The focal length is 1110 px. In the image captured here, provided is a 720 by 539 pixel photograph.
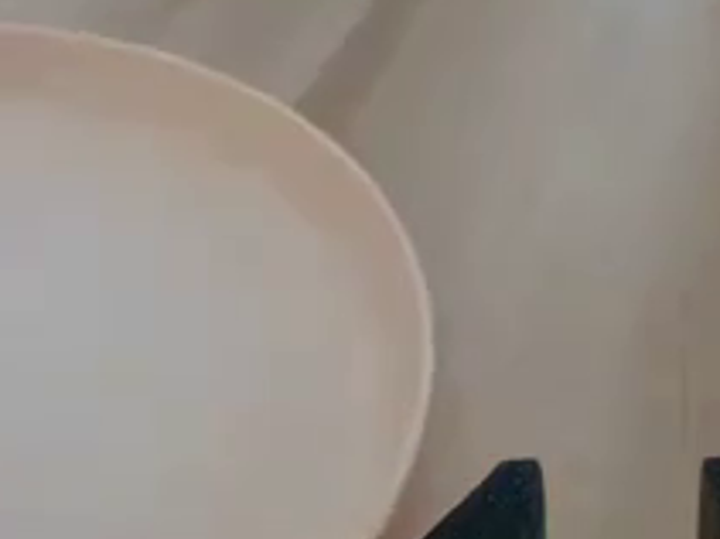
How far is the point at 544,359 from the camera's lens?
0.710 ft

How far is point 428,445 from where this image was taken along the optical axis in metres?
0.199

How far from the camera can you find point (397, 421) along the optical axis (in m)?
0.200

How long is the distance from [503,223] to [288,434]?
0.077 meters

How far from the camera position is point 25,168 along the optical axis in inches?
9.92

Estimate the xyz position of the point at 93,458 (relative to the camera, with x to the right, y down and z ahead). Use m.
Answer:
(-0.044, 0.032, 0.194)

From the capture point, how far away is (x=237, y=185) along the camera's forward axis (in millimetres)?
251

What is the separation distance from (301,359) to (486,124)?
0.305ft

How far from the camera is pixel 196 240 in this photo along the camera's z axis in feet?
0.777

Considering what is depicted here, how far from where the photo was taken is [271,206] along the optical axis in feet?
0.810

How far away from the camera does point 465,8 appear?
1.046ft

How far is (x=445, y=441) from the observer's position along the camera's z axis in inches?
7.87

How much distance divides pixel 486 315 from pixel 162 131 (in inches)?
3.56

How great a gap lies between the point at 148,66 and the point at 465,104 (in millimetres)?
77

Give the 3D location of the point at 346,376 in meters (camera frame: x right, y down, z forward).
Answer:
(-0.002, 0.020, 0.211)

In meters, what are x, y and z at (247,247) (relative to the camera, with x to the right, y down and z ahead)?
(-0.022, -0.004, 0.237)
